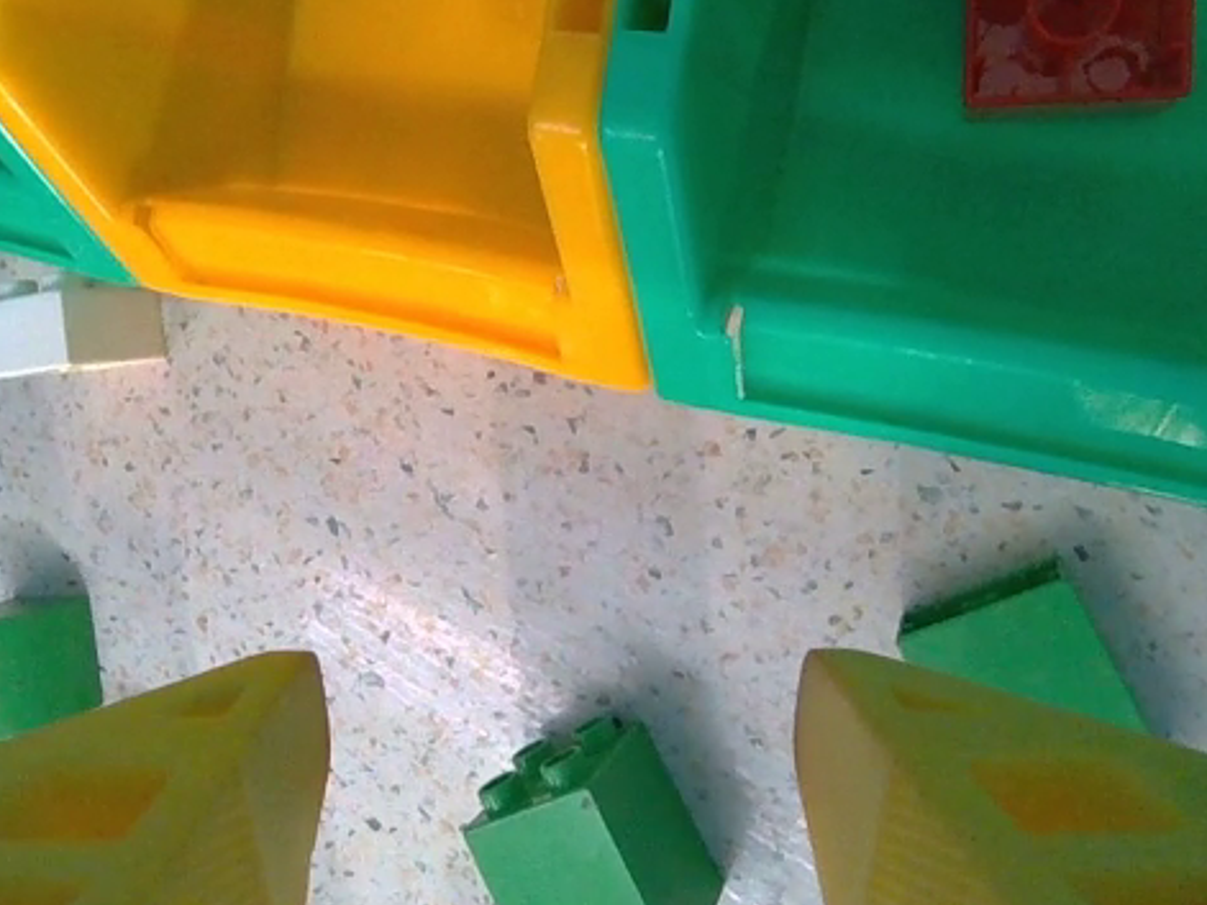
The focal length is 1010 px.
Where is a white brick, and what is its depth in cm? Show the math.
Location: (67, 326)
Edges: (63, 278), (73, 370)
Apparent span = √((73 − 63)² + (370 − 278)²) = 93 px
Real span ≈ 2.2 cm
Distance = focal length × real span / apparent span = 1010 × 2.2 / 93 = 23.9 cm
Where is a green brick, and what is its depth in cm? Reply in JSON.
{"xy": [593, 829], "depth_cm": 18.7}
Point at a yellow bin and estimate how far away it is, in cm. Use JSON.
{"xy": [362, 255], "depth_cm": 18.7}
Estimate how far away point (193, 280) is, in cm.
21.3
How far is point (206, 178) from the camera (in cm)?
21.9
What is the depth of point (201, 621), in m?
0.264
